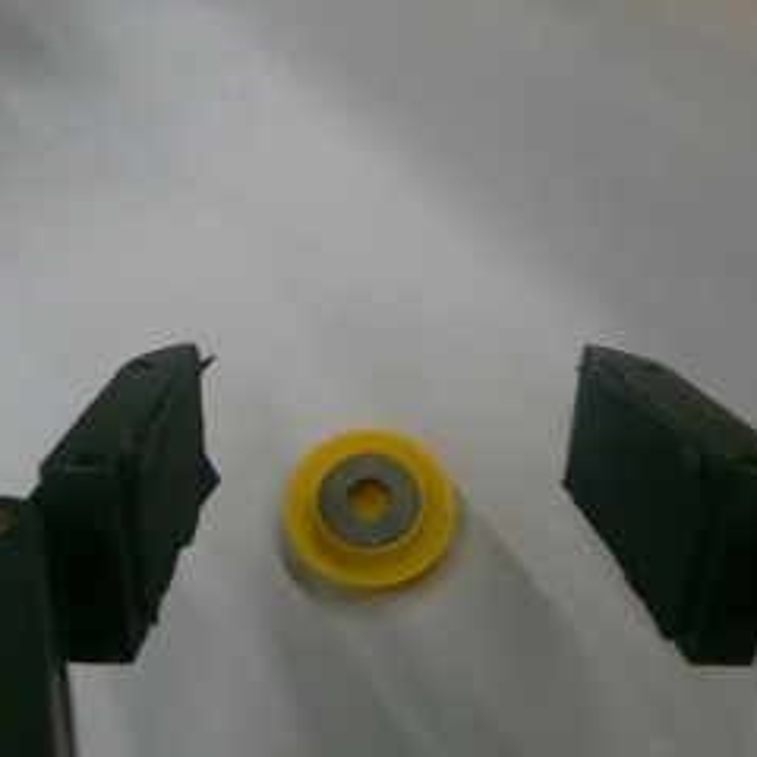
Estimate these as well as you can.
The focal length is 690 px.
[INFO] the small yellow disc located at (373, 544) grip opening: 29 millimetres
